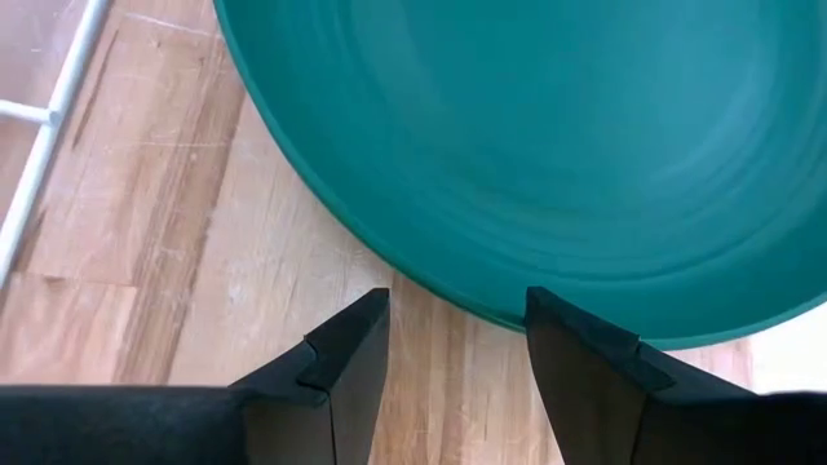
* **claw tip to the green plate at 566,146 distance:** 8.6 centimeters.
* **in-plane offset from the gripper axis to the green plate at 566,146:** Right: 4.6 centimeters / up: 3.3 centimeters.
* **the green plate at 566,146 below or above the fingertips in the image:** Above.
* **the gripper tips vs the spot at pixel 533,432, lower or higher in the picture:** Higher.
